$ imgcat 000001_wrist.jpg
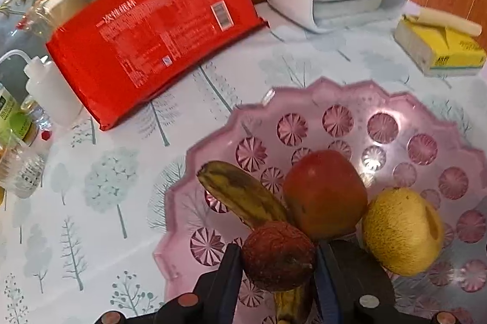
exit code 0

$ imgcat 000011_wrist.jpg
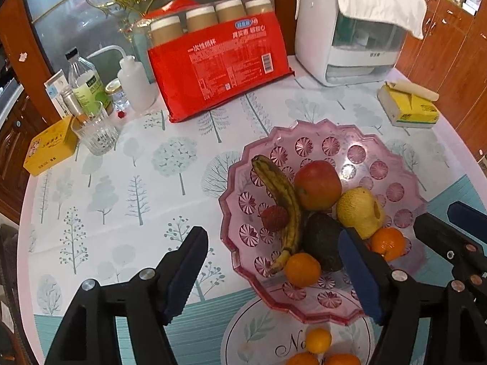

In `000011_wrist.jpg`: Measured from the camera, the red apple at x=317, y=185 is twenty-eight centimetres away.
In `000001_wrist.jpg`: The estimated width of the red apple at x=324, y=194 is six centimetres.
